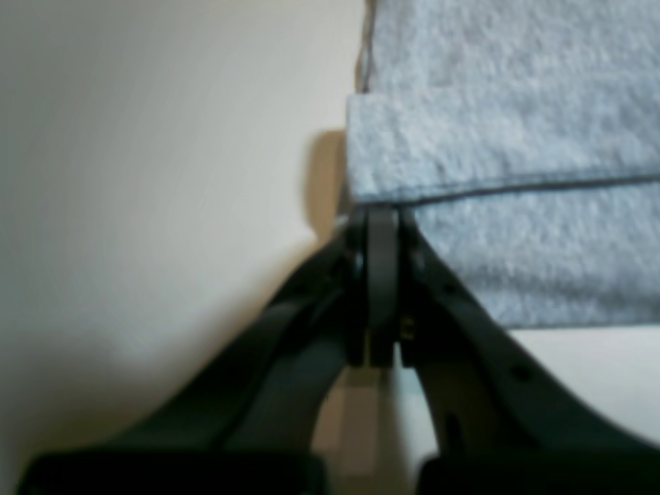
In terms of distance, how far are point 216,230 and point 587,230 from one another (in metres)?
0.12

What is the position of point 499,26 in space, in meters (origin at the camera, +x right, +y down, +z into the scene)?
(0.059, -0.077, 0.124)

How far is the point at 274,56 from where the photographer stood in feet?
0.52

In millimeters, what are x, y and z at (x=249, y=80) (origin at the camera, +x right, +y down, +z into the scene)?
(-32, -69, 159)

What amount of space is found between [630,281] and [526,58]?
0.08 m

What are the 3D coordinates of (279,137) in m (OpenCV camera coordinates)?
(-0.019, -0.042, 0.146)

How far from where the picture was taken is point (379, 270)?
0.304 ft

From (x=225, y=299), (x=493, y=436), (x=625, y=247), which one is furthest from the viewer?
(x=225, y=299)

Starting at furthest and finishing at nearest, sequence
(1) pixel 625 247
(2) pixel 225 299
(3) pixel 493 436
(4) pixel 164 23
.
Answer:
(4) pixel 164 23 > (2) pixel 225 299 > (1) pixel 625 247 > (3) pixel 493 436

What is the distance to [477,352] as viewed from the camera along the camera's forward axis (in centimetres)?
6.3

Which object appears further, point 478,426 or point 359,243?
point 359,243

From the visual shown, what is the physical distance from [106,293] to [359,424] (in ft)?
0.37

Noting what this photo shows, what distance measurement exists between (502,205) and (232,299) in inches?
3.69

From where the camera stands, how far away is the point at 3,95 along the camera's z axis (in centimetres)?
22.0

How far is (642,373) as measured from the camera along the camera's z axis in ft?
0.28

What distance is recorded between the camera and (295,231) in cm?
13.3

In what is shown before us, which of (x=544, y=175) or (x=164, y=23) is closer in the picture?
(x=544, y=175)

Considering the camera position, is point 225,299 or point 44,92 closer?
point 225,299

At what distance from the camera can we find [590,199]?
95 millimetres

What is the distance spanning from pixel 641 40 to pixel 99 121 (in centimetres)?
21.8

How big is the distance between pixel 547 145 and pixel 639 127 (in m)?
0.02

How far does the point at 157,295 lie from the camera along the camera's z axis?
0.484 feet

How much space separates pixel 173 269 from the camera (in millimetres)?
148
